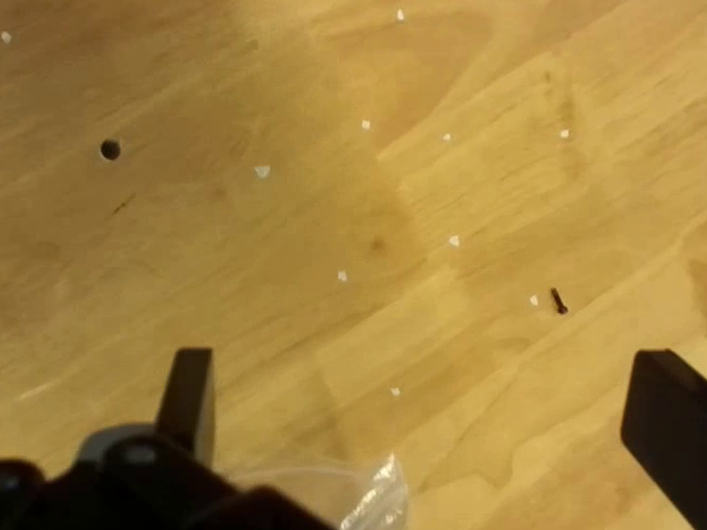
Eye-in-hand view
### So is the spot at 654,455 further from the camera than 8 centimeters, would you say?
Yes.

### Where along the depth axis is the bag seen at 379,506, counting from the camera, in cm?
Approx. 45.0 centimeters.

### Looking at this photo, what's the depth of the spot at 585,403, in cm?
Approx. 51.1 centimeters.

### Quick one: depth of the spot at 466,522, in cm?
Approx. 48.0 centimeters.

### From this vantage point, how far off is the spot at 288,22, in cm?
Approx. 39.7 centimeters.

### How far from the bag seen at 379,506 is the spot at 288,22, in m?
Approx. 0.277 meters.

